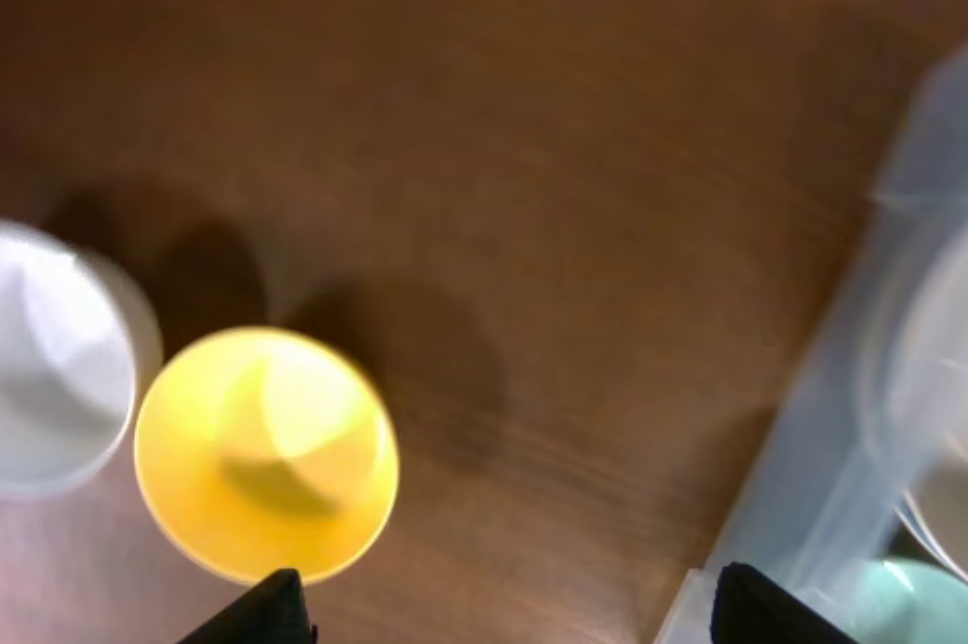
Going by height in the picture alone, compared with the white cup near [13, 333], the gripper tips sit lower.
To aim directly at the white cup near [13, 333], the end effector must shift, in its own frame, down.
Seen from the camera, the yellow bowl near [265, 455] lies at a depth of 34.0 cm.
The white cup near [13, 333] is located 35.1 cm from the end effector's fingertips.
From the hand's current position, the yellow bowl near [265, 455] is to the left.
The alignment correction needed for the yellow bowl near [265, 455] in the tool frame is 13.1 cm left and 11.8 cm down.
